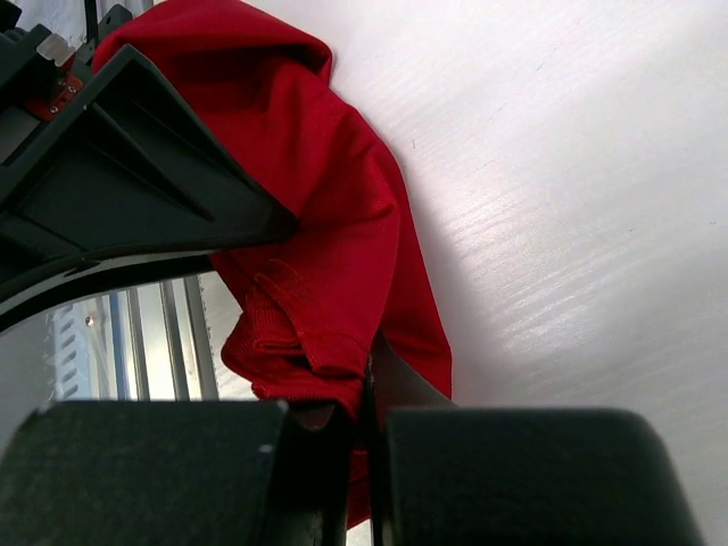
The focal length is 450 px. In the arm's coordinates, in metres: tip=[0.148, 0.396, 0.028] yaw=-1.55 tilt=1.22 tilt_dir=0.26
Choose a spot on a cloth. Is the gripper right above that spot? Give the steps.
Cloth: at (316, 295)
Where the gripper would land: (357, 326)
Offset right in the image ≈ -0.004 m
Offset up in the image ≈ 0.007 m
Image right, in the arm's axes = (cos(yaw), sin(yaw)) = (cos(-1.55), sin(-1.55)) = (0.021, -1.000)
Image up, in the arm's axes = (-sin(yaw), cos(yaw)) = (1.000, 0.021)
Move = offset right · image right + offset up · image up = -0.004 · (0.021, -1.000) + 0.007 · (1.000, 0.021) = (0.007, 0.004) m
Goal = tip + move = (0.148, 0.396) + (0.007, 0.004) = (0.155, 0.400) m
Distance to move = √(0.007² + 0.004²) = 0.008 m
Lined up (within 0.02 m)? 0.008 < 0.02, so yes
